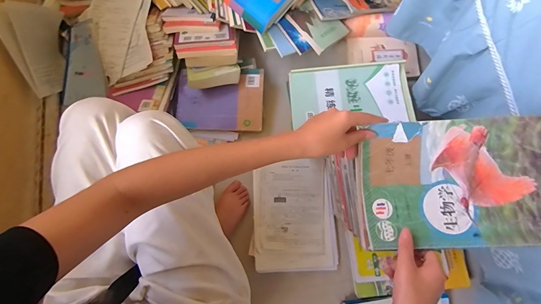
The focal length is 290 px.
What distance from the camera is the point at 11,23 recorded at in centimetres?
83.7

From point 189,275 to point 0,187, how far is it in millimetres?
612

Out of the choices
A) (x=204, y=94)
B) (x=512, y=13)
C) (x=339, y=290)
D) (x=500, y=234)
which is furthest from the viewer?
(x=204, y=94)

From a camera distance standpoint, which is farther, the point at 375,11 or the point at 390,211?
the point at 375,11

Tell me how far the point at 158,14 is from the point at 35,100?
1.499ft

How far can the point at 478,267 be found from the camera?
0.717 m

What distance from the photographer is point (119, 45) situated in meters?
0.847

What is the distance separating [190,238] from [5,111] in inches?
28.94

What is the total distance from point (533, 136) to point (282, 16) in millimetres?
615

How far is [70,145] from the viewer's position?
47.1 cm

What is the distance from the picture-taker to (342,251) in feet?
2.533

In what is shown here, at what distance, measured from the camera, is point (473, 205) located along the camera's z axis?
419 mm

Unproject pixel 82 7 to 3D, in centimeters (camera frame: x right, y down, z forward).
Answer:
(-61.2, -47.2, 93.5)

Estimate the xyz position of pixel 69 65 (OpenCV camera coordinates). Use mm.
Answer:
(-670, -289, 957)

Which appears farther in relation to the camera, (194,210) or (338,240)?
(338,240)

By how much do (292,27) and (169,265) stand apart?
2.218 feet

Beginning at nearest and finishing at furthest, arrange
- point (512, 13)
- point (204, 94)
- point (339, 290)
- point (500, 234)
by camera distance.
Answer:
point (500, 234) → point (512, 13) → point (339, 290) → point (204, 94)

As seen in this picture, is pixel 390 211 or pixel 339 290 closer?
pixel 390 211

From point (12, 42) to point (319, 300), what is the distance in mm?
1141

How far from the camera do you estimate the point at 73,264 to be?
28.5 cm

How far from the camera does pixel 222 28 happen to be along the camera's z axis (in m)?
0.840

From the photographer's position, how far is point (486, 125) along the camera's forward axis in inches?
15.90

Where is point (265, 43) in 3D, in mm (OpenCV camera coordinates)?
(-15, -305, 806)
